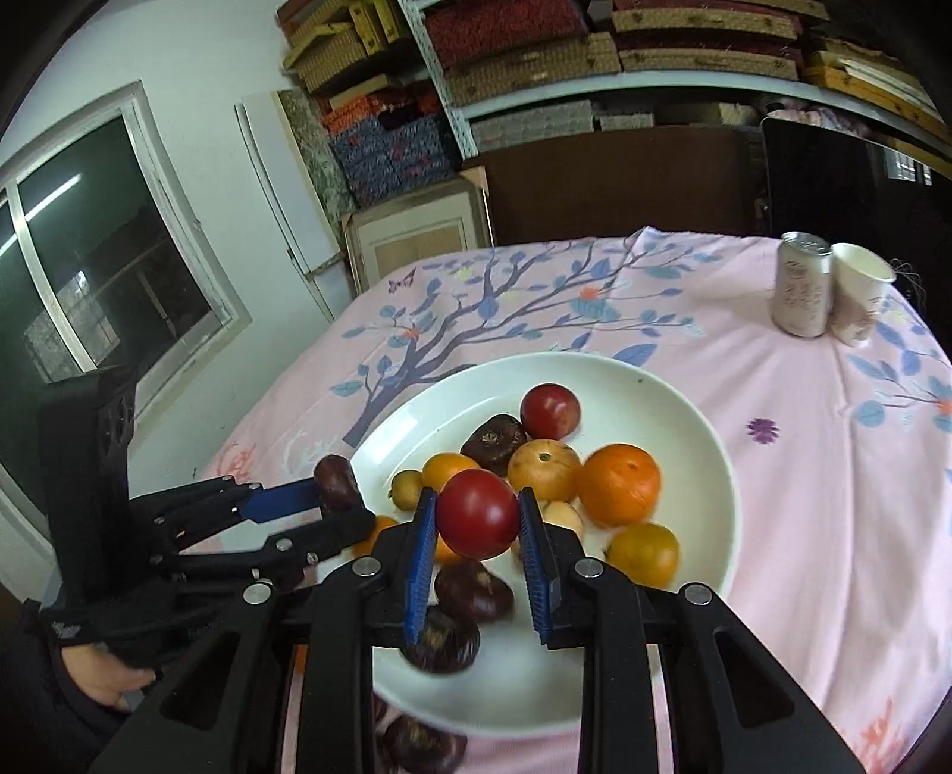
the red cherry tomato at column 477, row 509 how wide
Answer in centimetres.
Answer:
2.9 centimetres
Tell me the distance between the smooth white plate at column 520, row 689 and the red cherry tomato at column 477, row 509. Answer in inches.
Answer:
4.5 inches
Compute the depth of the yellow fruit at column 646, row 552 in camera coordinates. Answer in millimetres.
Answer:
146 millimetres
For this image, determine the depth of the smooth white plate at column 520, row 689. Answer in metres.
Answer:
0.141 metres
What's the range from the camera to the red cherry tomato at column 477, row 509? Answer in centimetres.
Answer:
11.0 centimetres
